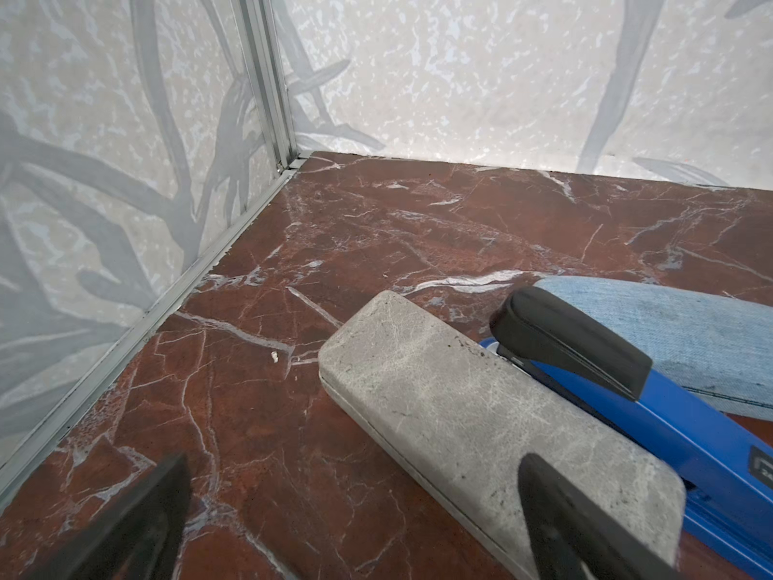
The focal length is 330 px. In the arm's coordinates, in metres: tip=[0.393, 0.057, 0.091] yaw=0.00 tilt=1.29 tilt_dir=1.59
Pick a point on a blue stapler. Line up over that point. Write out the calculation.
Blue stapler: pixel (737, 494)
Going straight down, the gripper lands at: (368, 547)
Gap right in the image ≈ 0.144 m
Gap up in the image ≈ 0.006 m
Image right, in the arm's axes = (cos(yaw), sin(yaw)) = (cos(0.00), sin(0.00)) = (1.000, 0.000)
Image up, in the arm's axes = (-sin(yaw), cos(yaw)) = (0.000, 1.000)
Move = gap right × image right + gap up × image up = 0.144 × (1.000, 0.000) + 0.006 × (0.000, 1.000) = (0.144, 0.006) m
Goal = tip + move = (0.393, 0.057) + (0.144, 0.006) = (0.537, 0.063) m
Distance to move = √(0.144² + 0.006²) = 0.144 m
Lined up to begin with (within 0.02 m)? 0.144 ≥ 0.02, so no
